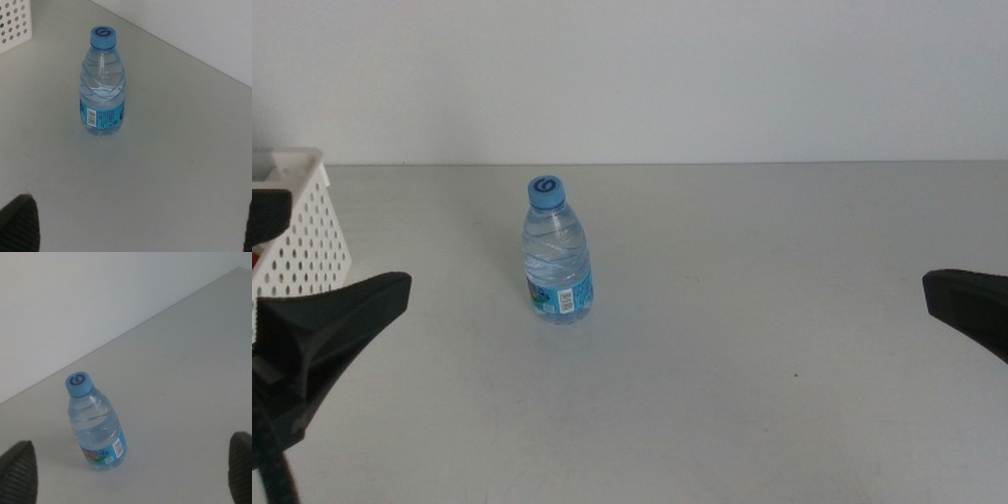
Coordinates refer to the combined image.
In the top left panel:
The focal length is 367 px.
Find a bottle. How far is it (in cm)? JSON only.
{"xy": [102, 84], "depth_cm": 48.1}
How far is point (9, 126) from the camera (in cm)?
55.1
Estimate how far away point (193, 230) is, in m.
0.46
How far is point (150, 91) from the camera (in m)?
0.62
